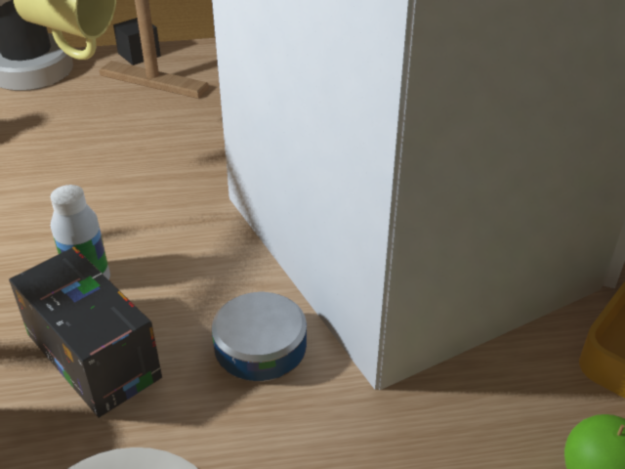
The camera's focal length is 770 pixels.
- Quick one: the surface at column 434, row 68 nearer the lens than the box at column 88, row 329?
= yes
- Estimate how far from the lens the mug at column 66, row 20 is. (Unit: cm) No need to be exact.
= 79
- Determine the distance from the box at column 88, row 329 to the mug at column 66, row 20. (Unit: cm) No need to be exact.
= 34
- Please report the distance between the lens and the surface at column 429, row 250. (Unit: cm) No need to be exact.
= 60
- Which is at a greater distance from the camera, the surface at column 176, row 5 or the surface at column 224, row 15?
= surface at column 176, row 5
